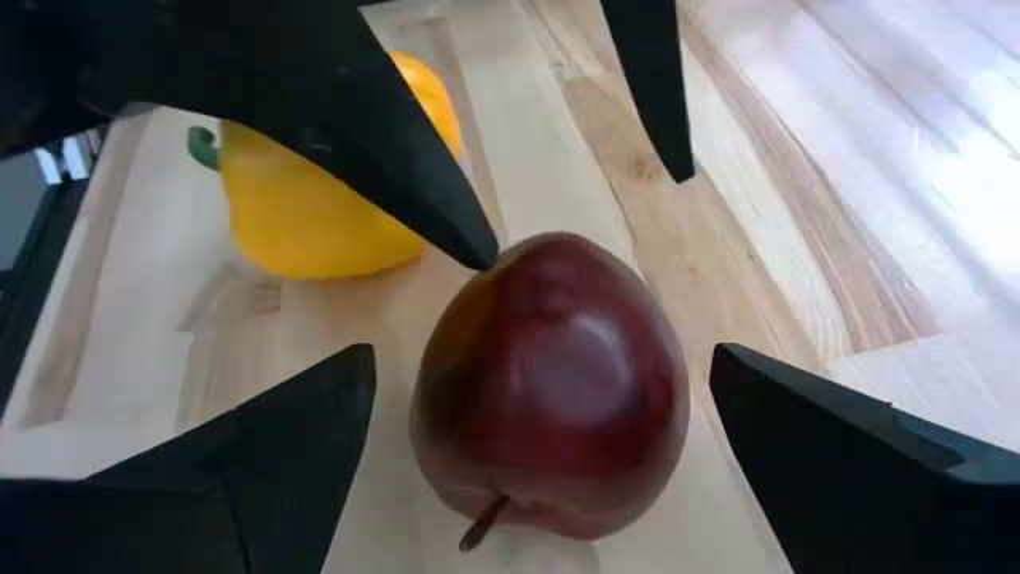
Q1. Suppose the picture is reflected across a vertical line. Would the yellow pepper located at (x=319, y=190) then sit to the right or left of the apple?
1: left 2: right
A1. 2

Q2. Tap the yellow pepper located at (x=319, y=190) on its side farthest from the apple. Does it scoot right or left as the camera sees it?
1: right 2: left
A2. 1

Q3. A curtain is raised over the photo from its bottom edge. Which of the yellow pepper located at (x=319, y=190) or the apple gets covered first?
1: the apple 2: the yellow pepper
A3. 1

